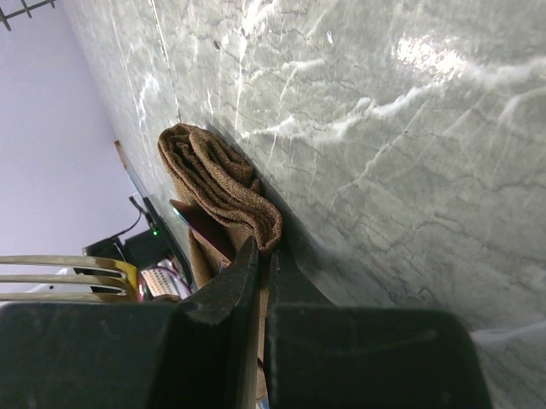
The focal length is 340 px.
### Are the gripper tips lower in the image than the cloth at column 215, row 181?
yes

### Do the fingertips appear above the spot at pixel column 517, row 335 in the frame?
yes

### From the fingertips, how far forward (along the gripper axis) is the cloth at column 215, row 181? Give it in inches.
0.8 in

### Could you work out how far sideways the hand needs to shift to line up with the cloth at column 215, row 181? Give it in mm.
left: 23 mm

